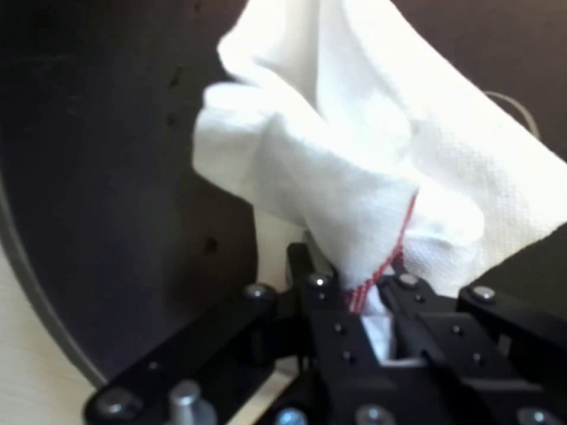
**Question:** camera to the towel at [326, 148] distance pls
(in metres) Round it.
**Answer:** 0.13 m.

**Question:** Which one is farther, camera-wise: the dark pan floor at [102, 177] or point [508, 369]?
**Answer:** The dark pan floor at [102, 177].

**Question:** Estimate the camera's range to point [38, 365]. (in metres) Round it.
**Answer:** 0.23 m.

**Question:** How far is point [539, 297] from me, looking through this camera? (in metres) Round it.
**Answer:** 0.21 m.

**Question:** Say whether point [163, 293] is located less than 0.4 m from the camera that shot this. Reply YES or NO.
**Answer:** YES.

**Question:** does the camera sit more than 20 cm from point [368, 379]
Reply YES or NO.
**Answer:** NO.

